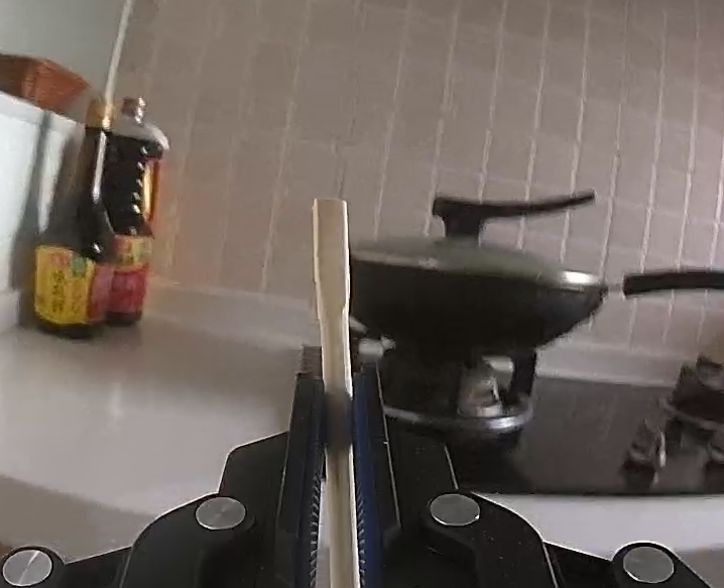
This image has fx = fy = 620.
| the surface at (494, 457) or the surface at (36, 43) in front | The surface at (494, 457) |
| depth at the surface at (719, 84) | 932mm |
| the surface at (178, 573) range from camera | 69mm |
| est. distance the surface at (719, 84) to the surface at (85, 230) | 1040mm |
| camera-to-surface at (391, 135) distance | 897mm |
| estimated 3D distance, the surface at (494, 457) to the surface at (178, 573) | 474mm |
